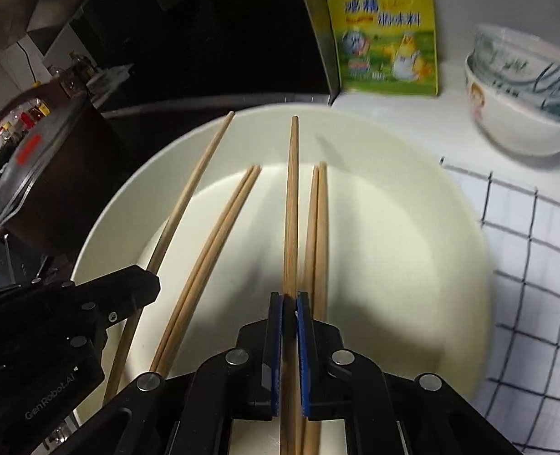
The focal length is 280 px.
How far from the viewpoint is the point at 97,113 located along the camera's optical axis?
0.248 meters

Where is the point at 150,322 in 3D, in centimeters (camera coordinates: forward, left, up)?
(20.8, 11.0, -7.9)

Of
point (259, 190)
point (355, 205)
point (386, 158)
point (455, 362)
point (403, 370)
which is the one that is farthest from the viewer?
point (259, 190)

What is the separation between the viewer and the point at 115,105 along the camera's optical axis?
0.614 metres

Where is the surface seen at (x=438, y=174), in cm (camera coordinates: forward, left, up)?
(13.5, -8.7, 3.0)

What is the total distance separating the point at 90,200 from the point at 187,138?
0.413ft

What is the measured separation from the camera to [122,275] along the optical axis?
0.129 m

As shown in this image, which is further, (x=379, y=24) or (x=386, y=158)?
(x=379, y=24)

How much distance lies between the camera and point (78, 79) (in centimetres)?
87.3

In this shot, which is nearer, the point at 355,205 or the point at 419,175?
the point at 419,175

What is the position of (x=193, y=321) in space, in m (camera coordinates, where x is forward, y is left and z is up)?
(0.195, 0.066, -0.070)

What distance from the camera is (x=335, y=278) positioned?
18.1cm

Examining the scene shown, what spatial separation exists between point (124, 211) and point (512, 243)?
33.5cm

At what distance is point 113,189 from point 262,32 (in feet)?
0.809

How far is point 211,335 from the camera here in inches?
7.33

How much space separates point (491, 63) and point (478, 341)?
209mm

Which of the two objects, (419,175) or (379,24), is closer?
(419,175)

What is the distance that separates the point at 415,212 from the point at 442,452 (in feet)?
0.513

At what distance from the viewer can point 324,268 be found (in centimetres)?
18.3

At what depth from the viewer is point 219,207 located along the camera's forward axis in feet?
0.815

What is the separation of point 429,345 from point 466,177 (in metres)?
0.146

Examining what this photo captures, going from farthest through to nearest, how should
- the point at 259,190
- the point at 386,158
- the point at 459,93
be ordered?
the point at 459,93
the point at 259,190
the point at 386,158

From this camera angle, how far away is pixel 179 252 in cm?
23.6
